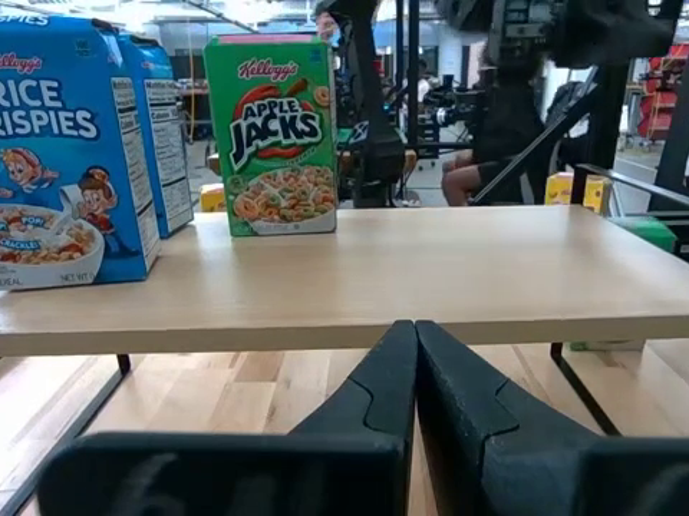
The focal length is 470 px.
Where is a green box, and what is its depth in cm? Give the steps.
Position in the image: (269, 70)
Opposite edges: (266, 35), (276, 234)
Apparent size = √((276 − 266)² + (234 − 35)²) = 199 px
Physical size ≈ 12.1 cm
Distance = focal length × physical size / apparent size = 470 × 12.1 / 199 = 28.6 cm
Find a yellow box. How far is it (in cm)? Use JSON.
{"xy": [560, 181], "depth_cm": 63.4}
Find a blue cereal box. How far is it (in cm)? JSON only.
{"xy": [23, 73], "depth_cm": 20.1}
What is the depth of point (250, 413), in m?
0.355
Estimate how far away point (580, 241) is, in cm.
29.7
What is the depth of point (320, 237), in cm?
31.0
